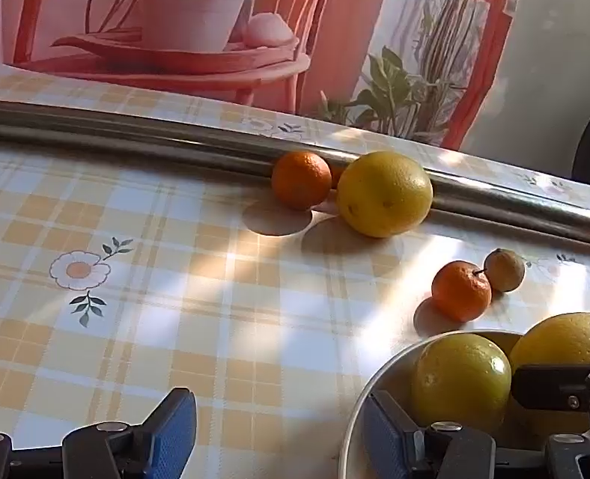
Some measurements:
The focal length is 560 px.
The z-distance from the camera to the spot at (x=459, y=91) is 1031 mm.
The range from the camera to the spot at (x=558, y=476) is 77 mm.
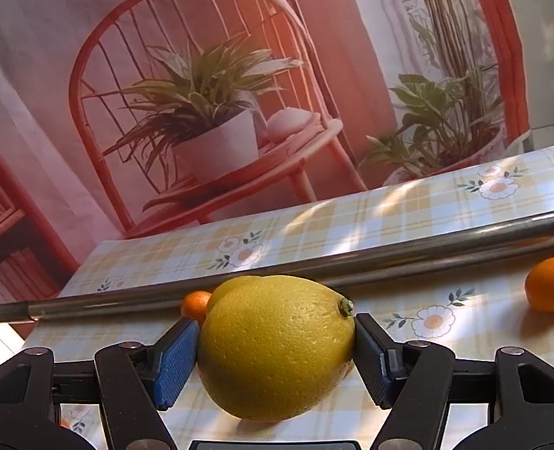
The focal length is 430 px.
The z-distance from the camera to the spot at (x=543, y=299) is 231 mm.
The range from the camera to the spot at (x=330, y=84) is 718 mm.
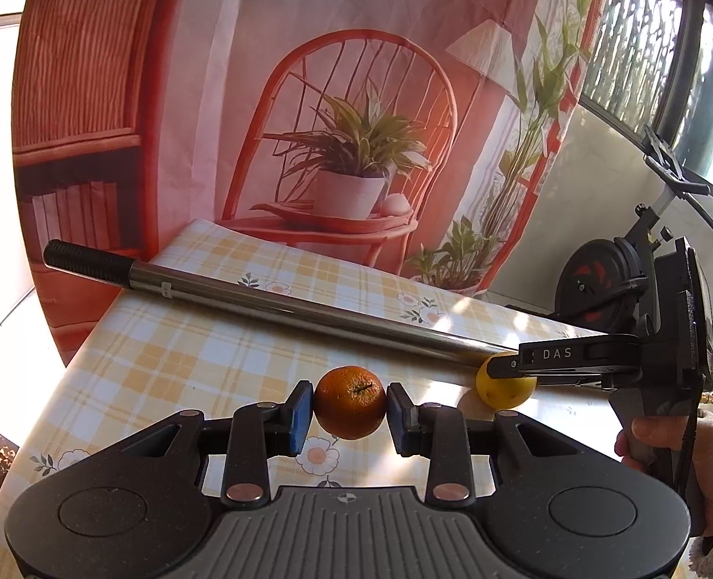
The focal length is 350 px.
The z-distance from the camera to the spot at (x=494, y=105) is 633 mm.
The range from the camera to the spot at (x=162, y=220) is 427 mm.
